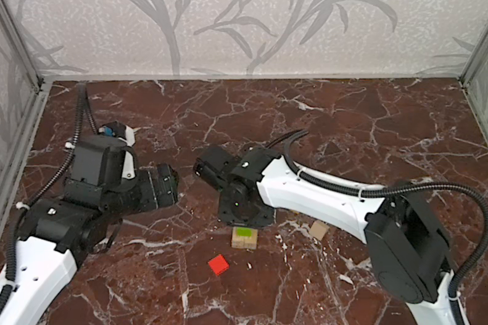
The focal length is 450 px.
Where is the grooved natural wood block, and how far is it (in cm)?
(241, 237), 91.3 cm
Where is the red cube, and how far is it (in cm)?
(218, 263), 90.4 cm
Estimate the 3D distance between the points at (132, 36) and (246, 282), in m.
0.671
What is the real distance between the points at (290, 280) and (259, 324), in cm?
10.3
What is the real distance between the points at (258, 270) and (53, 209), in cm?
48.8
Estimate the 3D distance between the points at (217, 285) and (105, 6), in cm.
69.6
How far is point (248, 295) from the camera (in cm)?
87.1
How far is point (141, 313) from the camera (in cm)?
84.8
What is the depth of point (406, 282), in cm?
53.7
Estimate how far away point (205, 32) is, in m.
1.175
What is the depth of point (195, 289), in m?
0.878
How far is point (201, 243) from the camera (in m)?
0.939
